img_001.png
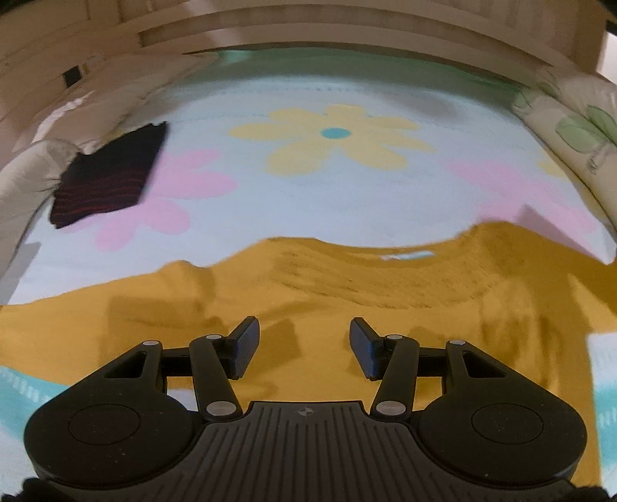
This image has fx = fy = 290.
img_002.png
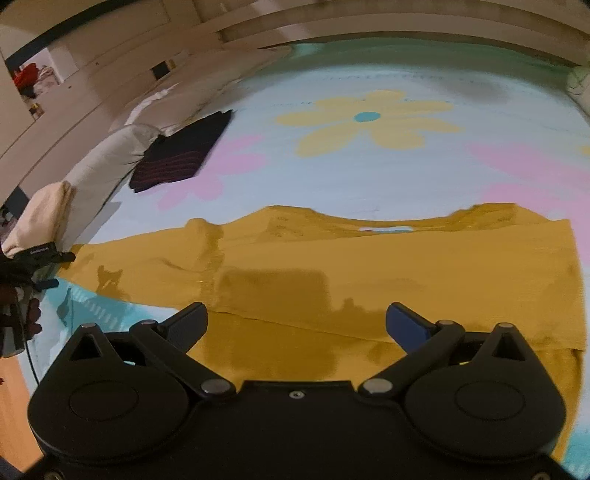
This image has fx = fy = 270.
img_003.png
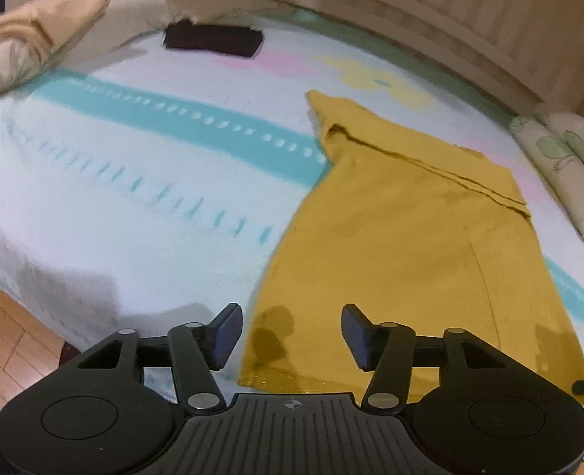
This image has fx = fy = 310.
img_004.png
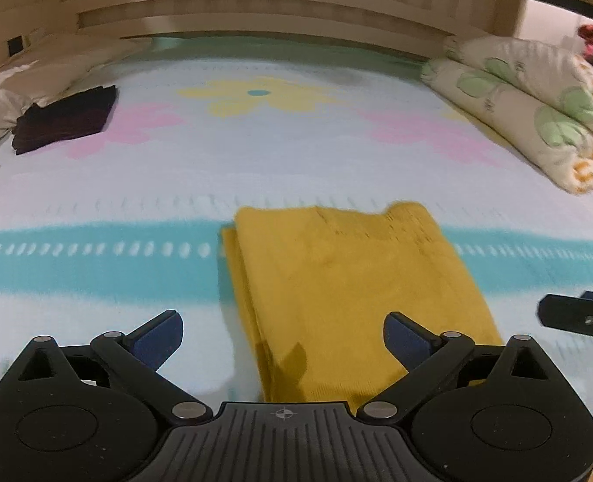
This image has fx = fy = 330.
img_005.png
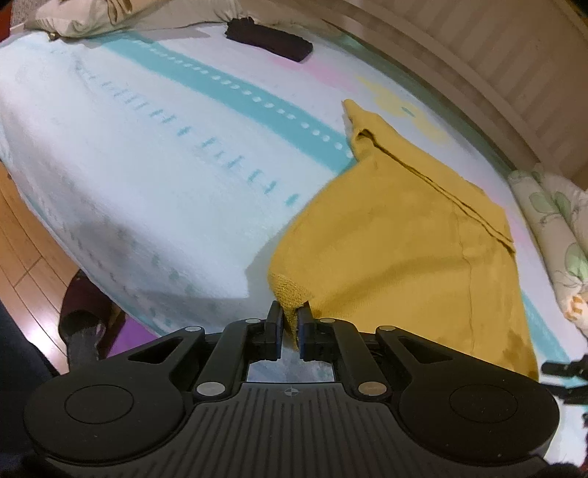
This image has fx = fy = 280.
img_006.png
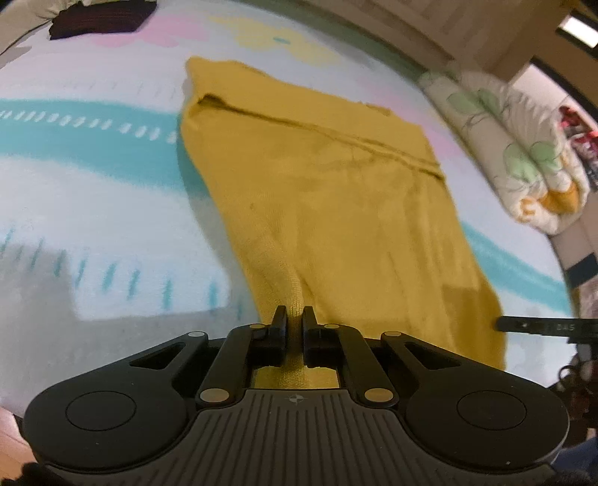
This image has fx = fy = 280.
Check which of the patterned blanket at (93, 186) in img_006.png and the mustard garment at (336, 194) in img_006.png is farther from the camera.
The mustard garment.
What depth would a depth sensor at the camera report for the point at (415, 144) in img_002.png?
Around 35.7 cm.
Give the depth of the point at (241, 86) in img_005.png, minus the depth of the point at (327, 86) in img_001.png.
-26.1 cm.
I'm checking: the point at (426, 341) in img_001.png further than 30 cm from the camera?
Nope.
